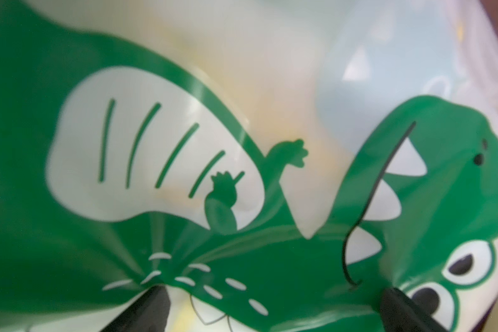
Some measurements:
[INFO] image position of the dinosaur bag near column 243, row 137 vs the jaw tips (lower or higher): higher
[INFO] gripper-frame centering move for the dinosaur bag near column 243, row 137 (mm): 15 left; 54 up
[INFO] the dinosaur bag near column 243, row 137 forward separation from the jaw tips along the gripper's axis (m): 0.04
